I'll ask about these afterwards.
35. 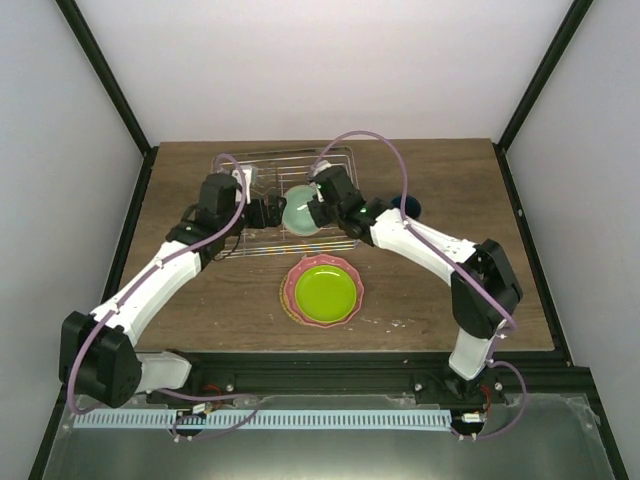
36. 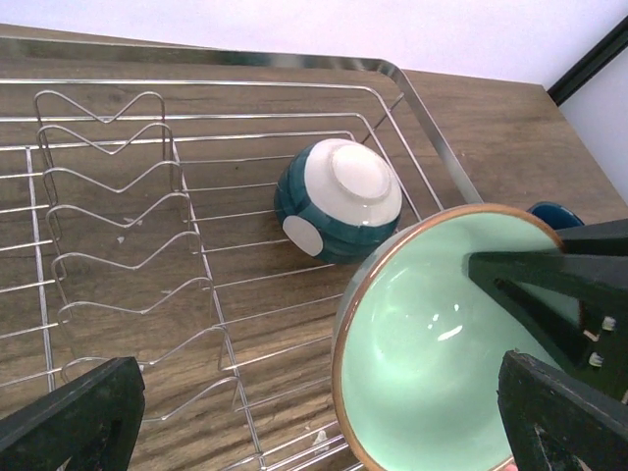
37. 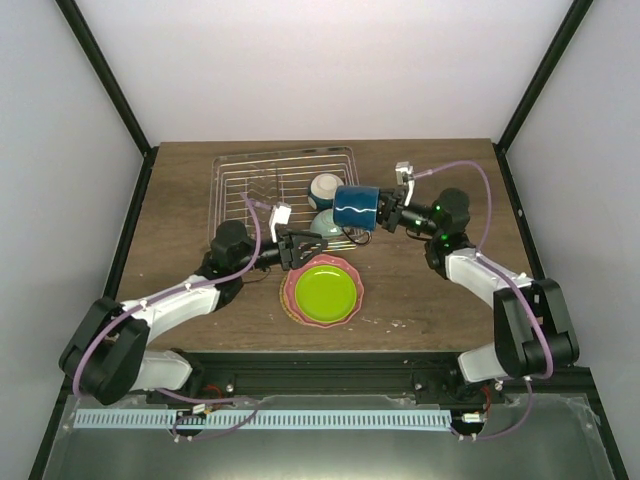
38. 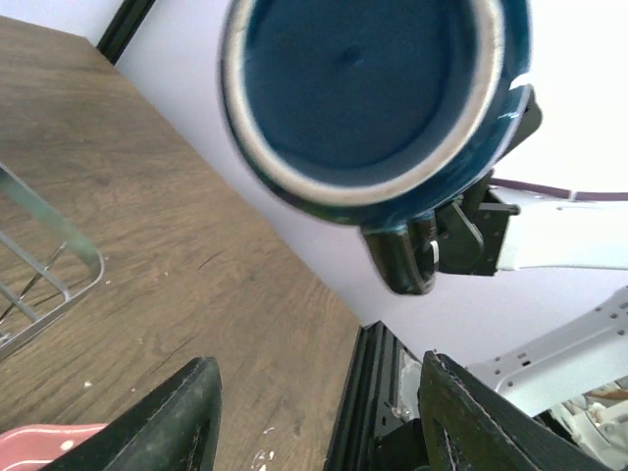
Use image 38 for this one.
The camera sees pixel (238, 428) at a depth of 359mm.
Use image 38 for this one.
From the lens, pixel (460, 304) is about 723mm away.
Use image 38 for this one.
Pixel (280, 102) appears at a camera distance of 104mm.
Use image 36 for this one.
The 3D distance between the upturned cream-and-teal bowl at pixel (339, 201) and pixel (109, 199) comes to 197mm.
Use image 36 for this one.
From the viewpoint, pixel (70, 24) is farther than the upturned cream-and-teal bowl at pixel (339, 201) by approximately 92mm.
